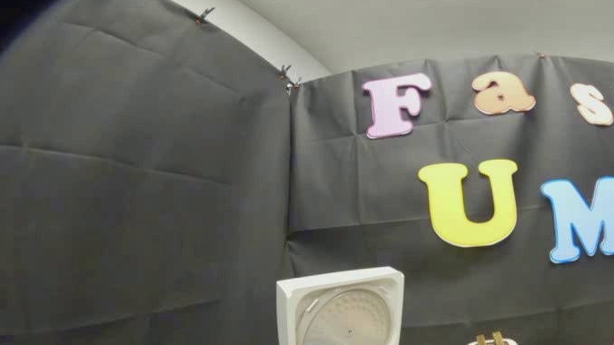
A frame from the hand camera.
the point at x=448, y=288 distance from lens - 69.9 cm.
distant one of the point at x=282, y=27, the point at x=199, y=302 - The point at x=282, y=27.
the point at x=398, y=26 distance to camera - 232.2 cm.
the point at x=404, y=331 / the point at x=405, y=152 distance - 65.8 cm.
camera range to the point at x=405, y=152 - 92.6 cm.
